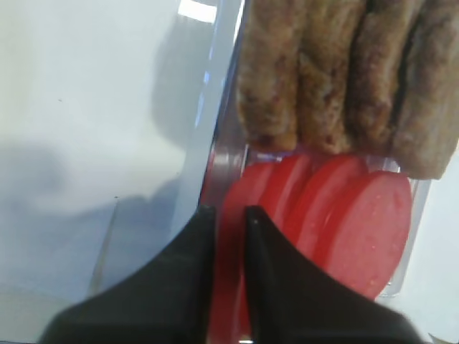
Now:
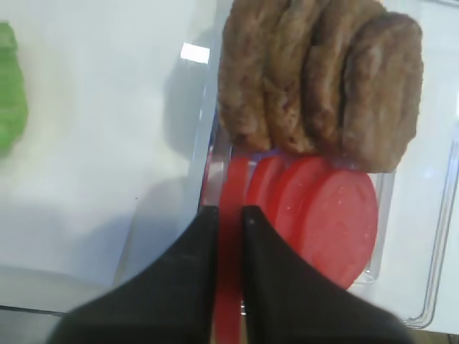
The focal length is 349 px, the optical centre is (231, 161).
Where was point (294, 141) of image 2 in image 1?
[332, 141]
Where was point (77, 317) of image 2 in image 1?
on the gripper
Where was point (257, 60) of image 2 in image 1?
[298, 30]
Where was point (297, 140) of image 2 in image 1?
[336, 139]
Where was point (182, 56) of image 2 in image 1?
[180, 12]
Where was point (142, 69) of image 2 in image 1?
[126, 29]
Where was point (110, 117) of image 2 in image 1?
[83, 92]
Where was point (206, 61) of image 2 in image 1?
[211, 21]
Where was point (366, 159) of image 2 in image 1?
[421, 166]
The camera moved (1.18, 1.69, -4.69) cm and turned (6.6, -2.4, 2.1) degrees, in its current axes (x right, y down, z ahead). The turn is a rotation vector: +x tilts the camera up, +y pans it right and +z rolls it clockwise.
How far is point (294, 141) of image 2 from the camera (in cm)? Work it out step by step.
Same point in image 1: (332, 141)
Lens distortion: small
With the camera's turn undone = (332, 141) rotated by (-6.6, 2.4, -2.1) degrees = (348, 177)
Parallax in x = 348 - 294 = 54 px
Pixels from centre = 348 - 231 = 117 px
Depth = (focal length · move right - pixels from centre · move ahead) / parallax = (349 · 1.18 - 117 · (-4.69)) / 54 = (411.82 - (-548.73)) / 54 = 960.55 / 54 = 17.8 cm
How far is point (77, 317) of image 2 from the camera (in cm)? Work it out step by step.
Same point in image 1: it moves with the camera, so can't triangulate
Depth by eye ≈ 5.4 cm
